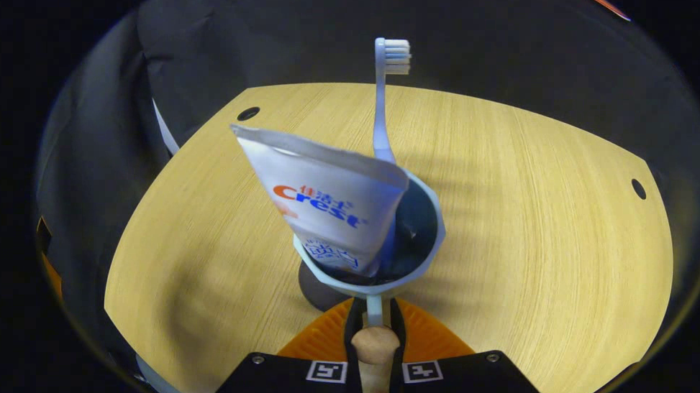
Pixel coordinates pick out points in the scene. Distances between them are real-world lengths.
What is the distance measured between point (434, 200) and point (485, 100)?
0.34m

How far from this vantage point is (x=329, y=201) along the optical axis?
7.2 cm

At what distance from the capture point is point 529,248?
0.18m

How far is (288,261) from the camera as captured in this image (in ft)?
0.70

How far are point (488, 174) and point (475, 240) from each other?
0.10 meters

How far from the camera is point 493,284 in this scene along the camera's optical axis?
0.17 meters

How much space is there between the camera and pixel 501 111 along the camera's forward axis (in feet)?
1.01

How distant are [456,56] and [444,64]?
0.088 feet

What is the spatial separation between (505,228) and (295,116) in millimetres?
360

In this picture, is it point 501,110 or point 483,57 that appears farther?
point 501,110

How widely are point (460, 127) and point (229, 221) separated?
34.5 cm

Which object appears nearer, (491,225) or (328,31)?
(491,225)

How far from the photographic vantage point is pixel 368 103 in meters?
0.35

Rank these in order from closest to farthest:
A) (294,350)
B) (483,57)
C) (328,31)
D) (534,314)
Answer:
(294,350) < (534,314) < (483,57) < (328,31)

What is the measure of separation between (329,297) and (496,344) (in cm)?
16.5

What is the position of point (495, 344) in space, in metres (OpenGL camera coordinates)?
(0.127, -0.152, -0.133)

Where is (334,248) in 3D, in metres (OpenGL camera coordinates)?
(-0.007, -0.026, -0.097)

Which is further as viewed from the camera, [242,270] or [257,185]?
[257,185]

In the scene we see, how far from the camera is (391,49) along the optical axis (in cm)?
9.5

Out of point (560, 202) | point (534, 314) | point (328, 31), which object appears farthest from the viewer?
point (328, 31)

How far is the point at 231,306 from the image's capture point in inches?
7.52

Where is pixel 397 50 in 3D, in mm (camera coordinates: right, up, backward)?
(22, 86, -94)

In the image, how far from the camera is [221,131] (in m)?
0.39
